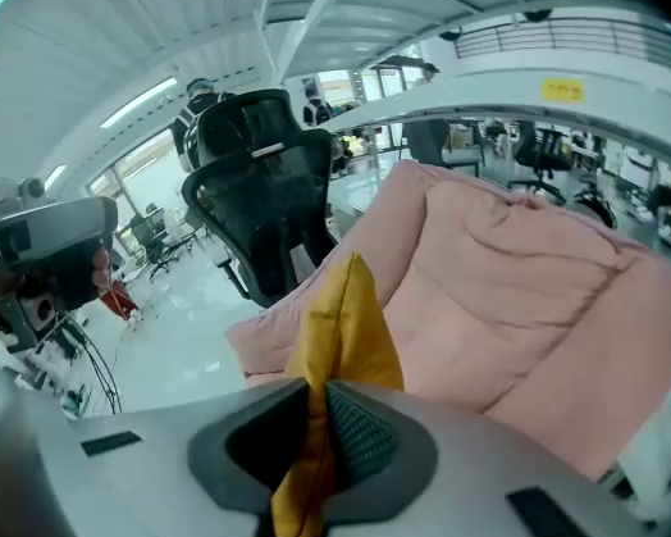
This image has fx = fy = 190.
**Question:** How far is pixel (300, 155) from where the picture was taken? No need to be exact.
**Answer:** 57 centimeters

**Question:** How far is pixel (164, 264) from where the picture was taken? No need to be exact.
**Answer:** 298 centimeters

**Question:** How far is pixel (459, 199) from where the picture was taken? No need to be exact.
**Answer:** 34 centimeters

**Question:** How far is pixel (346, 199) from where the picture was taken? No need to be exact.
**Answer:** 102 centimeters

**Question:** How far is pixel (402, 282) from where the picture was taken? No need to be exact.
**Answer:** 49 centimeters

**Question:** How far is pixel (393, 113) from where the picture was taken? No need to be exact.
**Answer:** 41 centimeters

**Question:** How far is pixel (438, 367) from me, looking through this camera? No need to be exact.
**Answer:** 37 centimeters

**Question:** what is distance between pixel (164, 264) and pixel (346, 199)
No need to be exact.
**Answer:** 391 centimeters

